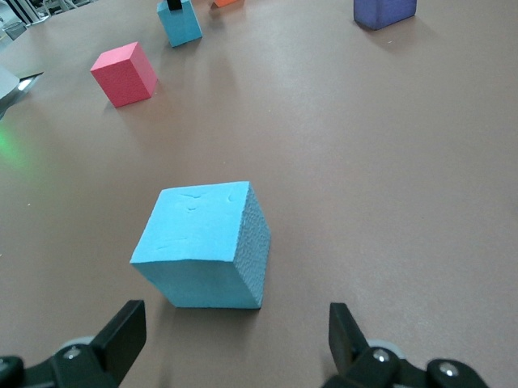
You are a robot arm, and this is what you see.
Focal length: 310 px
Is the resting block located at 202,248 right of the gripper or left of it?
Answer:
left
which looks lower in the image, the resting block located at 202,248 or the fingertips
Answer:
the fingertips
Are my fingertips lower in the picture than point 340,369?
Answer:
no
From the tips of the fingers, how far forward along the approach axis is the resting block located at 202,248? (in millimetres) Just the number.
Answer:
10
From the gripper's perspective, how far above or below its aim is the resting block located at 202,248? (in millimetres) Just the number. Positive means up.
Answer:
+30
